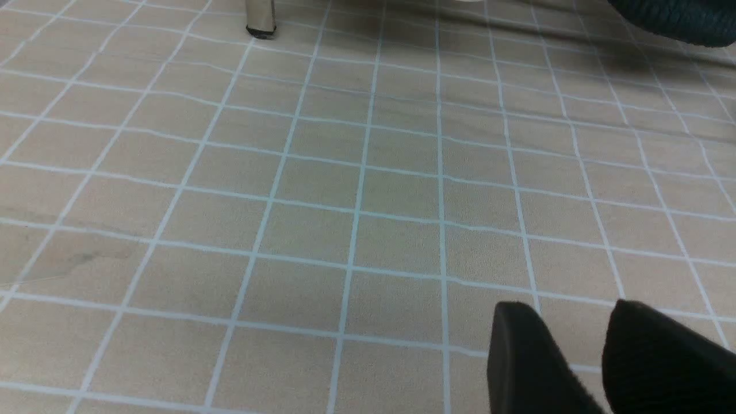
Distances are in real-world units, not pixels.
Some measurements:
Straight-line distance, point (202, 130) to point (58, 389): 176 mm.
In terms of distance to the camera, between point (202, 130) and point (359, 344) the larger belongs to point (202, 130).
Looking at point (136, 273) and point (120, 181), what sits nearer the lens is point (136, 273).
